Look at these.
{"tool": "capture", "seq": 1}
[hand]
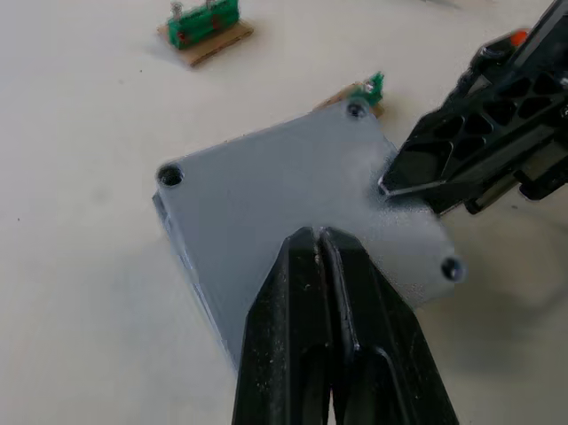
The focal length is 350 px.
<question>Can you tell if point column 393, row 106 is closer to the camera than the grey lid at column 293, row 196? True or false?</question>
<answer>false</answer>
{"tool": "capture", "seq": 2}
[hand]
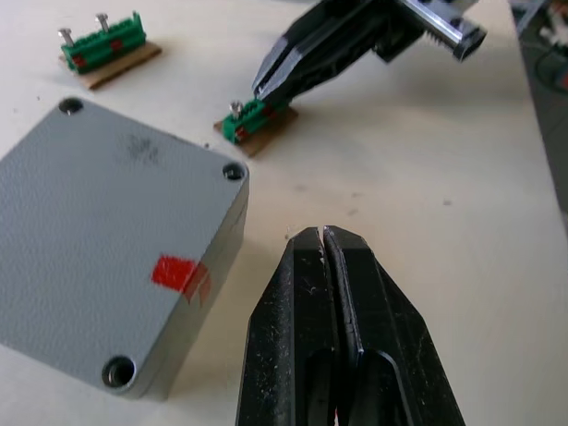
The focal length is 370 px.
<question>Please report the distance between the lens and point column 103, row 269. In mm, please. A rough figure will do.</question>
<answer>~99 millimetres</answer>
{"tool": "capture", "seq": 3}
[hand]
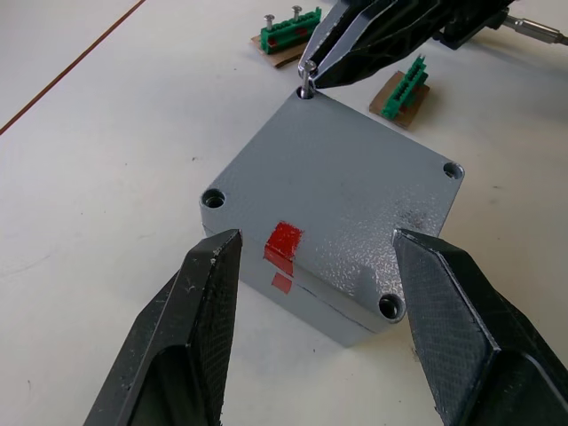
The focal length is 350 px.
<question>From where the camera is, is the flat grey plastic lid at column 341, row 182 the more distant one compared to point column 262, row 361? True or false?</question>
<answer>false</answer>
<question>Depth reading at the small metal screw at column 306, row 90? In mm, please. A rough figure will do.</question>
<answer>~141 millimetres</answer>
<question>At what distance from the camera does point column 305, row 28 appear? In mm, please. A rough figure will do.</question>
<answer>~236 millimetres</answer>
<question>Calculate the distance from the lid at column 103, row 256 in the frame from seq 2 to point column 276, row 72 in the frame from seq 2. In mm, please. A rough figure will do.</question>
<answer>~130 millimetres</answer>
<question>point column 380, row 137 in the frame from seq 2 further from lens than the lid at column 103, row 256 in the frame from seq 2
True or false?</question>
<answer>true</answer>
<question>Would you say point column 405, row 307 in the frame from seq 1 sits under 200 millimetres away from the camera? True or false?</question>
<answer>true</answer>
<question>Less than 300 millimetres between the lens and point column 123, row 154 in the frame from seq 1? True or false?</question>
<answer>true</answer>
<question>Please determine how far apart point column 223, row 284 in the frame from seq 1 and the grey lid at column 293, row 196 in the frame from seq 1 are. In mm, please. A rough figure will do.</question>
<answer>~34 millimetres</answer>
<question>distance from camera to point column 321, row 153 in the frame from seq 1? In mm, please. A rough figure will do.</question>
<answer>~118 millimetres</answer>
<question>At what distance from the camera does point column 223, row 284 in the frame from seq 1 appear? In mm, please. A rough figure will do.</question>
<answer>~95 millimetres</answer>
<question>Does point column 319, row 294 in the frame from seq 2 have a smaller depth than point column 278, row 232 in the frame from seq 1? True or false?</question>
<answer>true</answer>
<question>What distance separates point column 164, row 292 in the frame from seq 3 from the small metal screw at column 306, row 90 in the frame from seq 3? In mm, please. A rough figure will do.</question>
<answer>~103 millimetres</answer>
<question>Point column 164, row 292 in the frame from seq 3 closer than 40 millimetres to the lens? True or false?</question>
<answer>false</answer>
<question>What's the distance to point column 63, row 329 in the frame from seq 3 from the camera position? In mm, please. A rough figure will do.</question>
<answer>~148 millimetres</answer>
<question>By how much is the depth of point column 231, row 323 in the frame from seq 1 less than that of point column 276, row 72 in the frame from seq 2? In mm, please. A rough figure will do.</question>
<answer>97 millimetres</answer>
